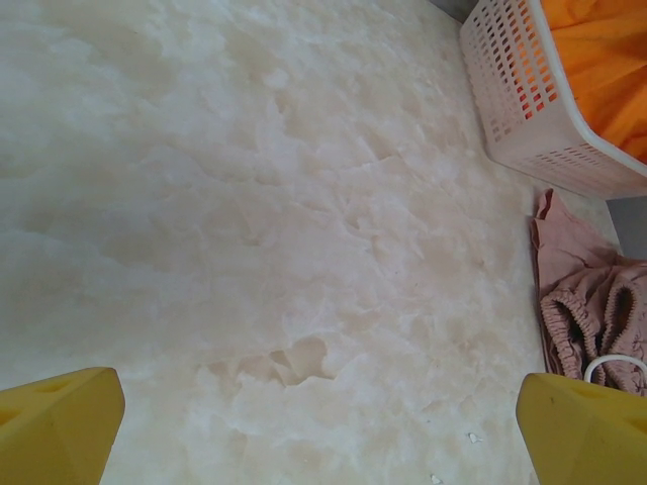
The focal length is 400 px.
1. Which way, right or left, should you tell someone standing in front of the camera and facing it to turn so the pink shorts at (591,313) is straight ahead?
left
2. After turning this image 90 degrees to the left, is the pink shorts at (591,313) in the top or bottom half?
top
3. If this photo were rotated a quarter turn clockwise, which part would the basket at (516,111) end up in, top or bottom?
bottom
